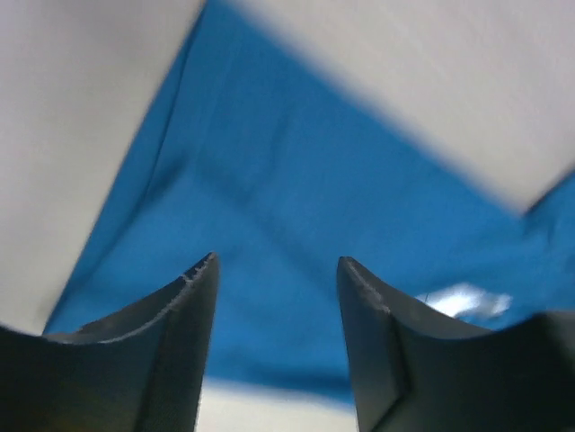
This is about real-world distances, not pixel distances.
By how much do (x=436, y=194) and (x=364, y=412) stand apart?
0.260 metres

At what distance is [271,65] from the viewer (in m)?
0.237

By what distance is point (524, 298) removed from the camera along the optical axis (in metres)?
0.424

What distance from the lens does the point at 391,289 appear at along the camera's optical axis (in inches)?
4.04

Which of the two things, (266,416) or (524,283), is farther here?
(524,283)

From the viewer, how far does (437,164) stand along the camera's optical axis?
1.020 ft

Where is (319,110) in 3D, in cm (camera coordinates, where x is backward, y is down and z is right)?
(-25.9, -7.9, 2.3)

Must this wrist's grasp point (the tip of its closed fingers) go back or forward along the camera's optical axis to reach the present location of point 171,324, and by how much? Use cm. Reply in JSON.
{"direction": "back", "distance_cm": 6.9}

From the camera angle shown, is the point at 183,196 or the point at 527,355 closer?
the point at 527,355

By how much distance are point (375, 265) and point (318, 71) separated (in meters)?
0.178

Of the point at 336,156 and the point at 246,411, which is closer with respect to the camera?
the point at 336,156

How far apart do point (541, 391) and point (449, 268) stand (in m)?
0.353

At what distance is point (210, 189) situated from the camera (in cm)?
25.2

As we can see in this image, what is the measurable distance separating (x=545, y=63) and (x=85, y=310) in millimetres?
433

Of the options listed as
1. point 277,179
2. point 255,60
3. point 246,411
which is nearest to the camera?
point 255,60

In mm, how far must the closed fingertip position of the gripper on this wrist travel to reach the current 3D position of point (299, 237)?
142

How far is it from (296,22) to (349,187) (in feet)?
0.418

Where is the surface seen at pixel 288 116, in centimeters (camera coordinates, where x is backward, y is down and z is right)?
(-25.3, -7.3, 0.0)

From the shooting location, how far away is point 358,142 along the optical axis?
0.278 m

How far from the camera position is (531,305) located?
43.4 centimetres

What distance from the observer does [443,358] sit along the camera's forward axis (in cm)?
5.2

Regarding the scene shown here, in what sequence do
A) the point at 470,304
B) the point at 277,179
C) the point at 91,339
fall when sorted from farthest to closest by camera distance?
the point at 470,304, the point at 277,179, the point at 91,339

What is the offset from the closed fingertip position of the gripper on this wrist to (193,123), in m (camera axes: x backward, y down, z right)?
(-0.085, -0.081, -0.060)

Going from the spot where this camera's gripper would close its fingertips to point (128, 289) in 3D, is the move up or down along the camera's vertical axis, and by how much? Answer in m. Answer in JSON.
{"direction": "down", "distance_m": 0.034}

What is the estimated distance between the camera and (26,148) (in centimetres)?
21.1

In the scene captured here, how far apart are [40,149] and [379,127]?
0.772ft

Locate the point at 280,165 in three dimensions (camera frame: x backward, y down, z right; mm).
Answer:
(-264, -39, -6)
